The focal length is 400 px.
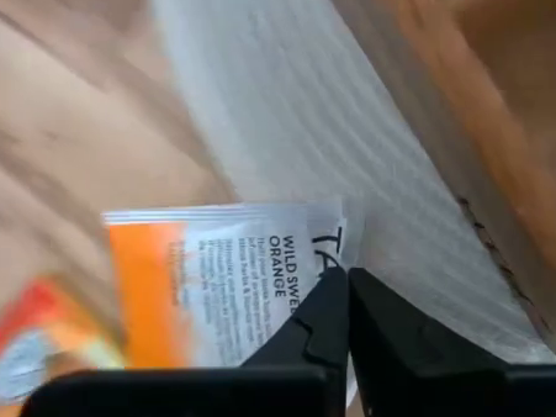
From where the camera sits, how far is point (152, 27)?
0.142m

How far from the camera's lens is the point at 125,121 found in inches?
5.74

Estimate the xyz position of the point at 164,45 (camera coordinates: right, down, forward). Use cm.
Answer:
(-3.8, -5.6, 14.1)

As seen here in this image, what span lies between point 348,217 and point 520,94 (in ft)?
0.197

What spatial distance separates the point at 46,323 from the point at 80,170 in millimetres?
57

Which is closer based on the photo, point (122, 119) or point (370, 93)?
point (370, 93)

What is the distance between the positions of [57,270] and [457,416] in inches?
5.96

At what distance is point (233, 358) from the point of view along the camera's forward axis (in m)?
0.132

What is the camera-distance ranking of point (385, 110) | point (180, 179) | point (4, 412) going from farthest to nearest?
point (4, 412)
point (180, 179)
point (385, 110)

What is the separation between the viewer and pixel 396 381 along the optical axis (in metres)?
0.062

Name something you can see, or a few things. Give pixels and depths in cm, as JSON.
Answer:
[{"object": "white-and-orange sachet", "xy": [220, 288], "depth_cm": 13.4}]

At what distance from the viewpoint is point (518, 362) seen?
110mm

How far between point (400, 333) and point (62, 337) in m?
0.134

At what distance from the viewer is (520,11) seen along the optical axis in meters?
0.105

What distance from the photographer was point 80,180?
0.151 meters

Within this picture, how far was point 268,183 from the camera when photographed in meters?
0.130

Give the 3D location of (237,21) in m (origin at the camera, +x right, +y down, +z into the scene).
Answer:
(-0.013, -0.061, 0.132)

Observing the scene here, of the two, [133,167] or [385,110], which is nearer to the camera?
[385,110]
